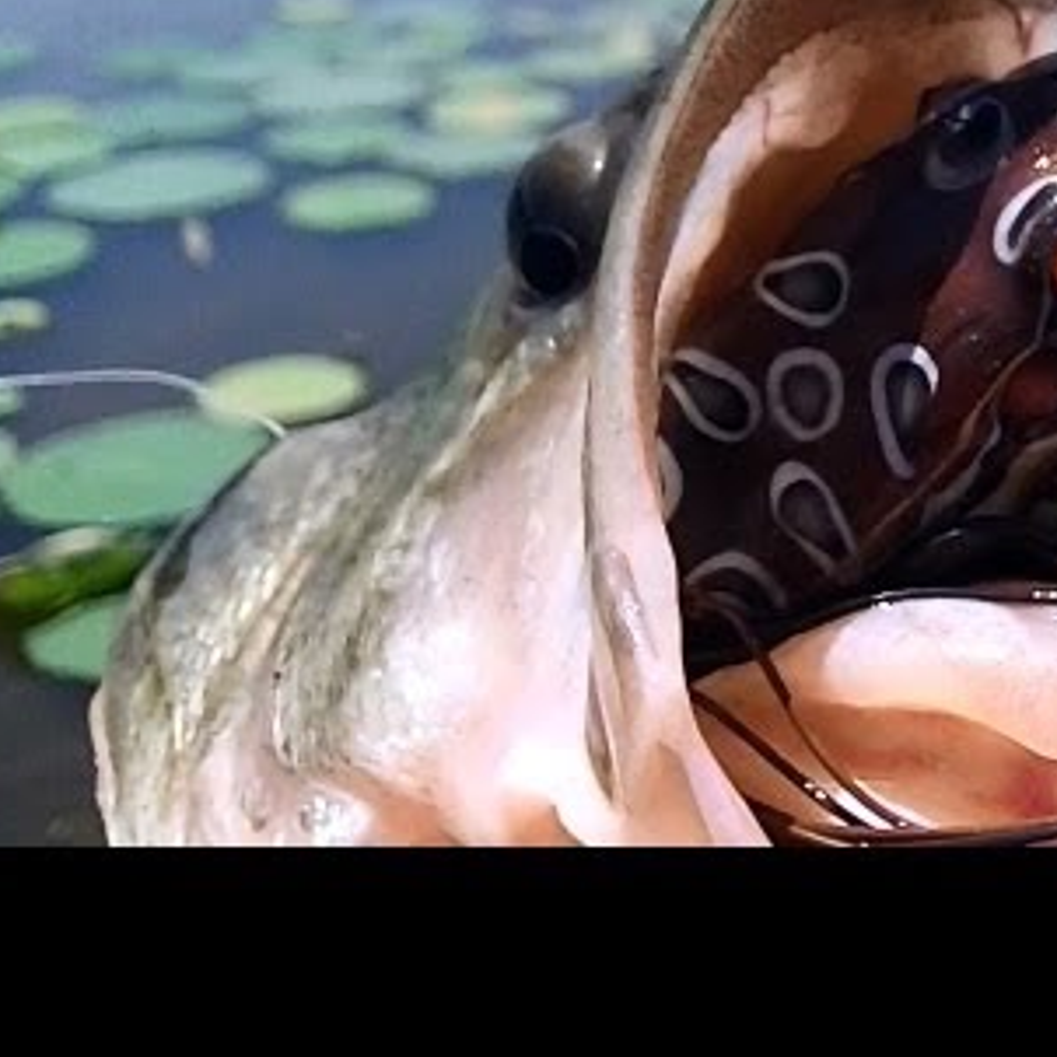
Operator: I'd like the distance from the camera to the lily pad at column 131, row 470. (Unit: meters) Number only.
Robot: 2.62
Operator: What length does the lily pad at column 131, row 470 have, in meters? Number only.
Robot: 0.19
